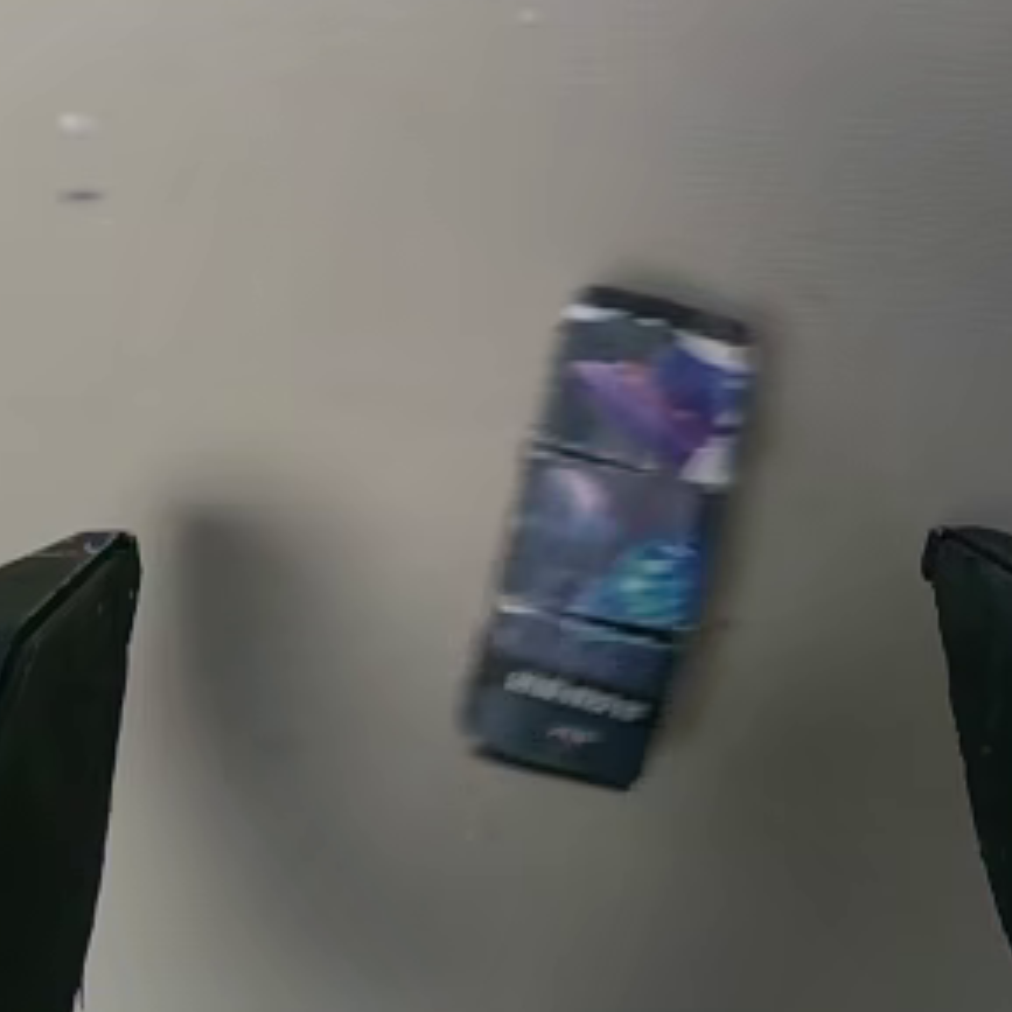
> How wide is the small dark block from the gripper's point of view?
1.8 cm
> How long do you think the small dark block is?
4.2 cm
